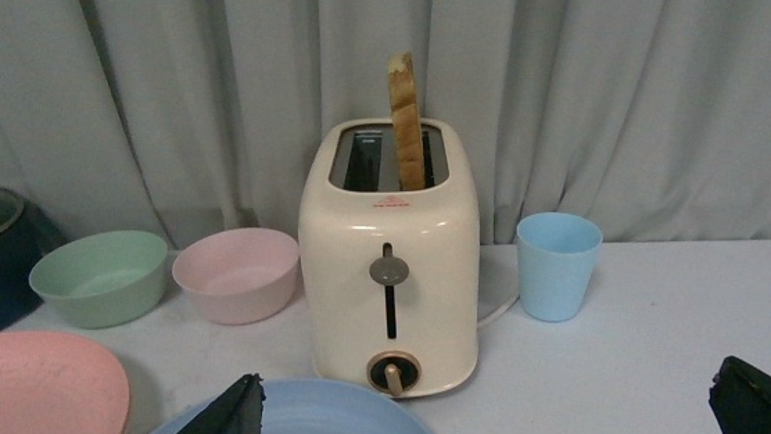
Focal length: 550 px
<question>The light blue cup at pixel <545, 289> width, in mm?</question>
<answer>Somewhere near 66 mm.</answer>
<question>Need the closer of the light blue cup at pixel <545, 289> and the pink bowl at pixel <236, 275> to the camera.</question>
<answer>The light blue cup is closest.</answer>
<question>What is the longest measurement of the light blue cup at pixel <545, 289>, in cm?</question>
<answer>Roughly 10.4 cm.</answer>
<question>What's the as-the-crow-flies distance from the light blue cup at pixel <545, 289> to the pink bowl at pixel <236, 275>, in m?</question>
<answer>About 0.318 m apart.</answer>
